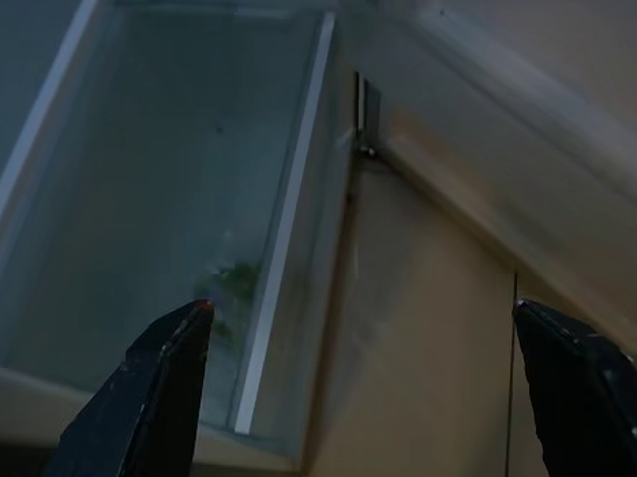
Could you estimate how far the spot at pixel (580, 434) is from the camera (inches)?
Close to 3 in.

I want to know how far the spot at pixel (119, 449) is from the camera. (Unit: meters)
The spot at pixel (119, 449) sits about 0.07 m away.

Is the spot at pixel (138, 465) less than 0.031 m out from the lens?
no

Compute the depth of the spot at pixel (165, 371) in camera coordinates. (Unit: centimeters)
Somewhere near 8 cm.

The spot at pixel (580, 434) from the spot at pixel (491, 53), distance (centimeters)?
I'd say 27 cm.

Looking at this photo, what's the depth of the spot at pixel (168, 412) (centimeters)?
I'd estimate 8 cm.

